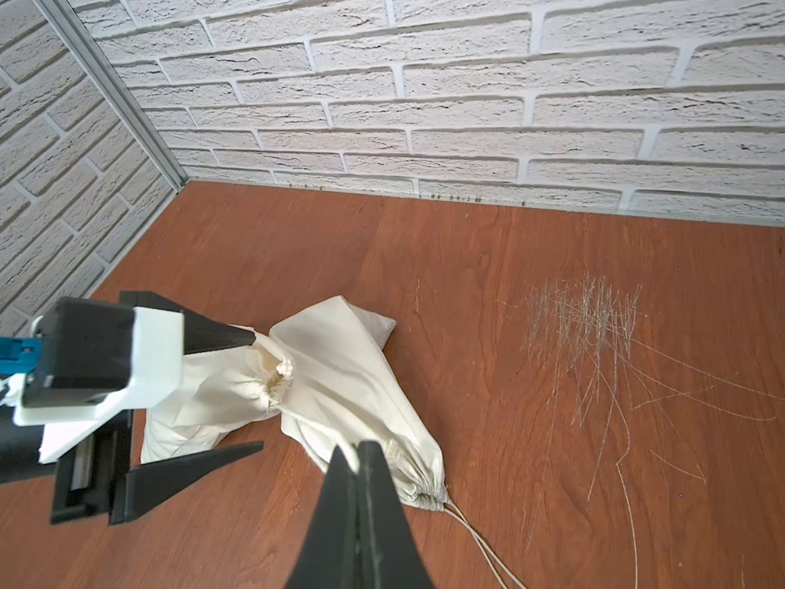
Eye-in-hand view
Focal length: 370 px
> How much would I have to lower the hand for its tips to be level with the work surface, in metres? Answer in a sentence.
The tool tip's height over the work surface is 0.337 m.
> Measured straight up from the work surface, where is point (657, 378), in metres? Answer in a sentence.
Relative to the work surface, the height of point (657, 378) is 0.000 m.
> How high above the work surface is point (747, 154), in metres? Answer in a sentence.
Measured up from the work surface, point (747, 154) is at 0.082 m.
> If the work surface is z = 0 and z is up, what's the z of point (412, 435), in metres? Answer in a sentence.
Point (412, 435) is 0.052 m above the work surface.
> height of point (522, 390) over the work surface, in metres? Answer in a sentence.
Relative to the work surface, the height of point (522, 390) is 0.000 m.
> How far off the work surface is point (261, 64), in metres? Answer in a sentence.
Point (261, 64) is 0.230 m above the work surface.
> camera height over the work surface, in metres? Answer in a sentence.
The lens's height over the work surface is 0.439 m.
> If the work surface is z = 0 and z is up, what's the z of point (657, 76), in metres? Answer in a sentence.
Relative to the work surface, the height of point (657, 76) is 0.175 m.
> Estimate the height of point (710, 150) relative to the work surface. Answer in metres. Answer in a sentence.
Measured up from the work surface, point (710, 150) is at 0.086 m.
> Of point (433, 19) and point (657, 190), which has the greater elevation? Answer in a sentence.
The one that's higher is point (433, 19).
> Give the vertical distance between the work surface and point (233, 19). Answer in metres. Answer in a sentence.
Relative to the work surface, the height of point (233, 19) is 0.295 m.
